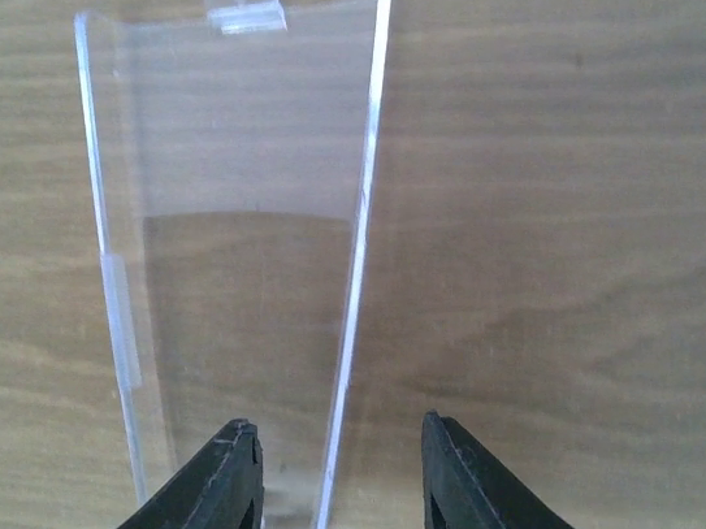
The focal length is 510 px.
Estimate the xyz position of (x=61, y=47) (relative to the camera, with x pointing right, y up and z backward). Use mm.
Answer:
(-83, 62, -142)

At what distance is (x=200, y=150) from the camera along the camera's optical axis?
0.133 meters

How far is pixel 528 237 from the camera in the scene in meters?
0.121

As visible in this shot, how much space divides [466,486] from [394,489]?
0.053m

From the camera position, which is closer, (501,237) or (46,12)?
(501,237)

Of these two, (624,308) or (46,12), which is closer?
(624,308)

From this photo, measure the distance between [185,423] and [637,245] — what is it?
0.115 meters

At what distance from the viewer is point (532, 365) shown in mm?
116

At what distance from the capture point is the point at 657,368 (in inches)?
4.47

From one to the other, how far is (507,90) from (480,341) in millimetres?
62

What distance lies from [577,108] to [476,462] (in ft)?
0.300

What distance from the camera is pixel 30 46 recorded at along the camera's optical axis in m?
0.144

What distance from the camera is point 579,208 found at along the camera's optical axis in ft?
0.395

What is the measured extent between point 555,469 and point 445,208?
0.211 feet

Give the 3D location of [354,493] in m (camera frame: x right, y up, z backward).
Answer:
(0.000, -0.053, -0.117)

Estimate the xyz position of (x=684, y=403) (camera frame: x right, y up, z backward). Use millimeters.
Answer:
(73, -31, -112)

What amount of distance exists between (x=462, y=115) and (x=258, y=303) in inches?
2.70

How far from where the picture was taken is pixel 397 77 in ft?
0.427

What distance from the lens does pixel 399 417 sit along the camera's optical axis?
11.8cm

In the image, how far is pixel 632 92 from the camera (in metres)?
0.123

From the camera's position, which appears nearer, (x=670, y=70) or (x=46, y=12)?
(x=670, y=70)
